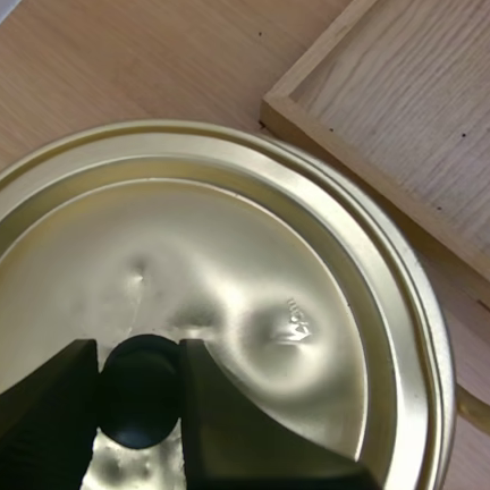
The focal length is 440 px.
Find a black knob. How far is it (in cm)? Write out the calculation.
Location: (141, 396)
Edges: (140, 335), (140, 449)
Size in the image = 449 - 335 = 114 px
Real size ≈ 3.0 cm
Distance = focal length × real size / size in the image = 440 × 3.0 / 114 = 11.6 cm
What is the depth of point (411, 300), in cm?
13.3
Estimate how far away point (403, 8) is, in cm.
20.9
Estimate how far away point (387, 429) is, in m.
0.132
